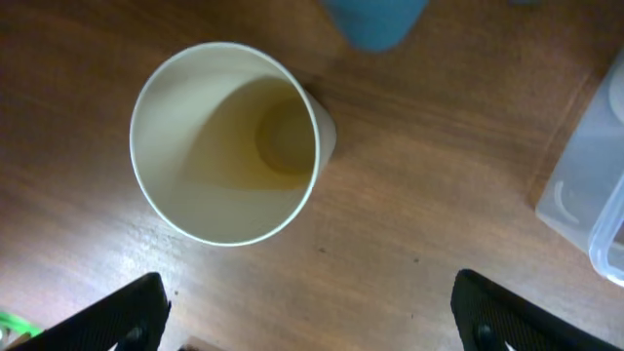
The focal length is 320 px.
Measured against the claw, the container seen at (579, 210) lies right.
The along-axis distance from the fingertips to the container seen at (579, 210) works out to 16 cm.
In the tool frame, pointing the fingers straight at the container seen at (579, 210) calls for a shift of 23 cm to the right and 7 cm down.
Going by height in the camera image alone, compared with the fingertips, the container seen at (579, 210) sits higher.
